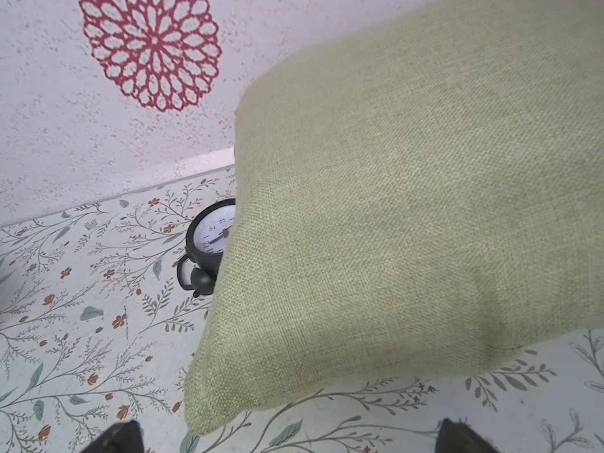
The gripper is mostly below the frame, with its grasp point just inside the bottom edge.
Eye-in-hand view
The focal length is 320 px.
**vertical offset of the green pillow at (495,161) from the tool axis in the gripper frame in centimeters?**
5.4 cm up.

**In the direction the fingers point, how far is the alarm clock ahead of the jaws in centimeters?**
28.0 cm.

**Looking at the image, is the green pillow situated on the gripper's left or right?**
Right.

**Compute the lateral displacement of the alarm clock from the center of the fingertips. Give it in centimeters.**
9.1 cm to the left.

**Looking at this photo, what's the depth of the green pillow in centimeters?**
17.7 cm.

